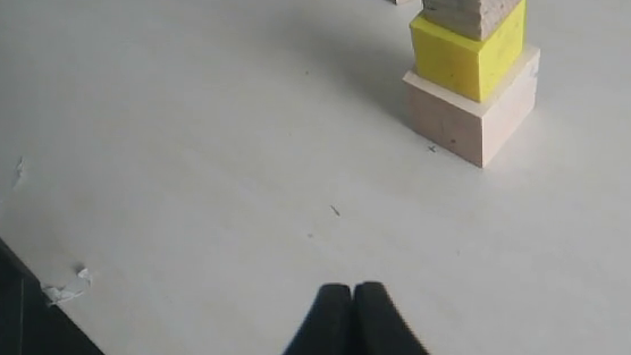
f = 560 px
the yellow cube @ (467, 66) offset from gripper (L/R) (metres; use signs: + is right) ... 0.091
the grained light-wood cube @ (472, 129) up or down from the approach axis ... down
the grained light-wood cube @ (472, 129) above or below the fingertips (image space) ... above
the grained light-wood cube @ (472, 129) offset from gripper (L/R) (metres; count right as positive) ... 0.105
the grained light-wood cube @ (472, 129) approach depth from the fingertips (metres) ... 0.335
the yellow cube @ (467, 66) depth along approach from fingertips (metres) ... 0.309
